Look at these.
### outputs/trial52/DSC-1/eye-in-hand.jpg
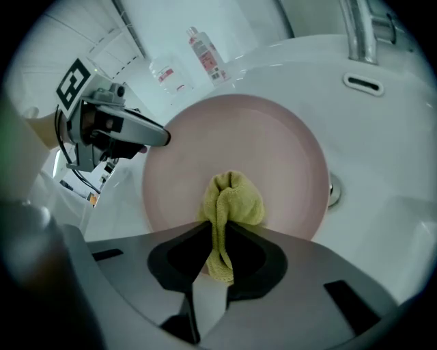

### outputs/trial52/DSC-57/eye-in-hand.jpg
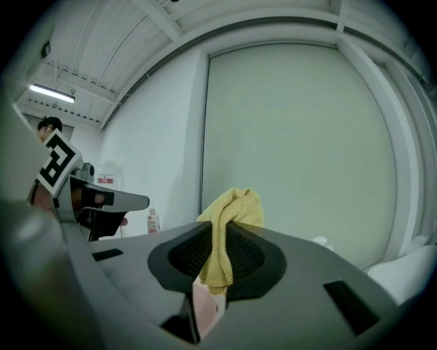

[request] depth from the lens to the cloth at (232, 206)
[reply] 10.4 cm.
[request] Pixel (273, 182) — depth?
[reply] 51.8 cm.
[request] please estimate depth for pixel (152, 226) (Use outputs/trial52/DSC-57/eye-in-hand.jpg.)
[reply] 44.7 cm.
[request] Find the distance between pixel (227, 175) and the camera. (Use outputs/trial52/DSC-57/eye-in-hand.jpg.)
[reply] 62.4 cm.
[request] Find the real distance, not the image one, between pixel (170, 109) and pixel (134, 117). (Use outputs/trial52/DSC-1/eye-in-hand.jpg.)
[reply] 36.0 cm.
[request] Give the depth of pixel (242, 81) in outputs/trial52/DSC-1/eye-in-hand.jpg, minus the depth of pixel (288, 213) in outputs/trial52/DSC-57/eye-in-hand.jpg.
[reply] -26.8 cm.
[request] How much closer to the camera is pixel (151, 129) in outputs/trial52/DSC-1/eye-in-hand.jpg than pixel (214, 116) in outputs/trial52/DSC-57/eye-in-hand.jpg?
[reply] 60.2 cm.
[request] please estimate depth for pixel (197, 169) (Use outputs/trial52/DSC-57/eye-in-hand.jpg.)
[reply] 68.7 cm.
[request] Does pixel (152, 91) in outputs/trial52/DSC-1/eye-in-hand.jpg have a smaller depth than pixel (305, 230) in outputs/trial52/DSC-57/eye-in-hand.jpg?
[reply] No.
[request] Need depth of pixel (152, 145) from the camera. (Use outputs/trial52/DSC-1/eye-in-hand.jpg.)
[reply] 12.1 cm.
